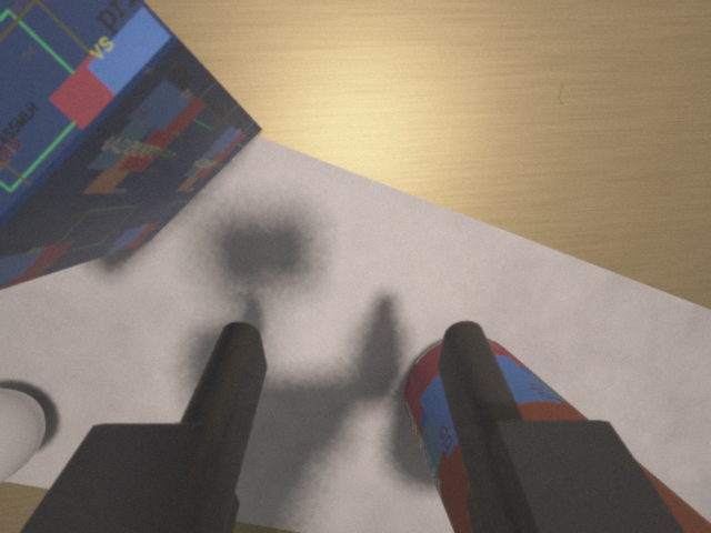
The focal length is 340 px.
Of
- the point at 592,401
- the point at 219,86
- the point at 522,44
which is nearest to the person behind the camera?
the point at 219,86

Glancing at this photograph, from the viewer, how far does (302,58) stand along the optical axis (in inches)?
5.69

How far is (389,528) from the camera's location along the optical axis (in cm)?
20.7

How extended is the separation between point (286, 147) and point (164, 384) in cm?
13.2

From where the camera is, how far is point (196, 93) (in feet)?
0.255

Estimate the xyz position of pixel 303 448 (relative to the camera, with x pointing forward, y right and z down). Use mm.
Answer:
(187, -29, 101)

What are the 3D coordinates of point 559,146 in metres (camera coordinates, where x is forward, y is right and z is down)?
(0.166, 0.101, -0.059)

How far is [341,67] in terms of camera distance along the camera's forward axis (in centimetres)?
14.7

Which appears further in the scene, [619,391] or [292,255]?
[619,391]

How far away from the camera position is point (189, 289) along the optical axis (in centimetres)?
16.0

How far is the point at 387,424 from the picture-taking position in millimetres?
190

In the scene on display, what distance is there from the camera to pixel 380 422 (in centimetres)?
18.9

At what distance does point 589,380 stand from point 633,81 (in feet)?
0.528

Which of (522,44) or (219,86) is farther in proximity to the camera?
(522,44)

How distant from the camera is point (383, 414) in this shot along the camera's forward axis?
0.188 m

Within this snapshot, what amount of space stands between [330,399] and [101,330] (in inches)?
4.61

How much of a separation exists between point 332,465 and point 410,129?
185 millimetres
